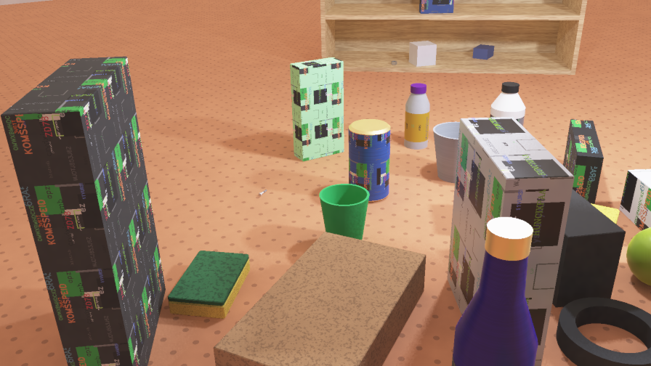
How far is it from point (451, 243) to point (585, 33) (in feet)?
5.691

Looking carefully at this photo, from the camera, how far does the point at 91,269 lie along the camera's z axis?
0.505 metres

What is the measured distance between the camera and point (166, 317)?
2.252 feet

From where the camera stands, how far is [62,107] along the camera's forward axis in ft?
1.484

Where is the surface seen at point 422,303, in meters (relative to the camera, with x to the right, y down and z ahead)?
(0.116, 0.144, 0.701)

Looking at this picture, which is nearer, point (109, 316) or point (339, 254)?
point (109, 316)

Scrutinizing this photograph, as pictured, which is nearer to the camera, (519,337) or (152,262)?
(519,337)

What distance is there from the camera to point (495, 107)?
3.465 feet

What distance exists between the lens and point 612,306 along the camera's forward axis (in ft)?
2.134

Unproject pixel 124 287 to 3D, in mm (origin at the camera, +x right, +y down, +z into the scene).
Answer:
(-186, 97, 542)

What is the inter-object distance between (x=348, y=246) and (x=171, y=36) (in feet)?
5.740

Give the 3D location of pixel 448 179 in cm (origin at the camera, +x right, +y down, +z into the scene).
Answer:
(21.1, -0.7, 100.2)

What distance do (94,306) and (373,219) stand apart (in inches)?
18.38

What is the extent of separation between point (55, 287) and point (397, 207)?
54.7cm

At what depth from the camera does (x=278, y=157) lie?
1.123 meters

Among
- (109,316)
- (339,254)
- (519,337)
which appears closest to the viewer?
(519,337)

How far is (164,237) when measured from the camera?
33.72 inches

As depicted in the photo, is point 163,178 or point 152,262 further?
point 163,178

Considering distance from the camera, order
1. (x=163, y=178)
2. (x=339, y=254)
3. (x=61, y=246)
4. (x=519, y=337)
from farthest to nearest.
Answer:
(x=163, y=178), (x=339, y=254), (x=61, y=246), (x=519, y=337)

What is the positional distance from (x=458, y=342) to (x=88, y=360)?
0.342 m

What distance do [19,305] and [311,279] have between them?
0.364 metres

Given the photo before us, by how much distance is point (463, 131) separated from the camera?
0.643 m

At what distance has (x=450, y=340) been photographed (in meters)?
0.640
